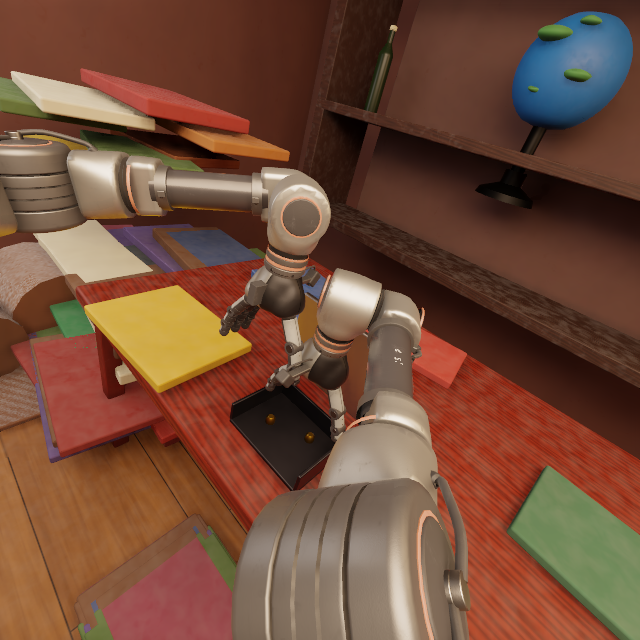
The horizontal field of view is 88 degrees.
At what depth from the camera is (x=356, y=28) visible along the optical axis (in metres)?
1.794

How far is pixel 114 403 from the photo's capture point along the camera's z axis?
121.9 cm

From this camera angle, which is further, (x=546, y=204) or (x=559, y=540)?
(x=546, y=204)

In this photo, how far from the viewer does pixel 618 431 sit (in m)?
2.043

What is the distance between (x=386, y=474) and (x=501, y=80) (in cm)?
219.9

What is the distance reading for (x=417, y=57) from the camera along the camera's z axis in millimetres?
1946

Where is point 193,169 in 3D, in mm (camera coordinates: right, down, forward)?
(-471, -560, 1230)

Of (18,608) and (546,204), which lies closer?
(18,608)

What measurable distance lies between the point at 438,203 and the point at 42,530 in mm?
2400

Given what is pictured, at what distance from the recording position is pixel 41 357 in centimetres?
130.9

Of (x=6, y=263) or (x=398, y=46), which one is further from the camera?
(x=398, y=46)

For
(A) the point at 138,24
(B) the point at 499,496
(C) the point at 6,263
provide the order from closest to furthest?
(B) the point at 499,496 < (C) the point at 6,263 < (A) the point at 138,24

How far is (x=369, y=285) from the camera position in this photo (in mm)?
436

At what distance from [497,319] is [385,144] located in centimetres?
143.5

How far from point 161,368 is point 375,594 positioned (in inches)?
30.20

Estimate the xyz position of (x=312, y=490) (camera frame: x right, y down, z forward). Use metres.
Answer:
(-0.005, 0.104, 0.202)

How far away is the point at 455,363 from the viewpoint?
1133mm

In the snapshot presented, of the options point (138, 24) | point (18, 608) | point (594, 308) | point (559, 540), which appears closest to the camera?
point (559, 540)

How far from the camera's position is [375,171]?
7.547ft

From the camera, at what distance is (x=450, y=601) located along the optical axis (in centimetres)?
15.2

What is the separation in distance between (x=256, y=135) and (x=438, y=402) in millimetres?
2619

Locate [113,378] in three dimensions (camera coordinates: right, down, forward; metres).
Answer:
(-0.745, 0.211, 1.192)

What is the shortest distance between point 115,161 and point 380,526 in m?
0.482
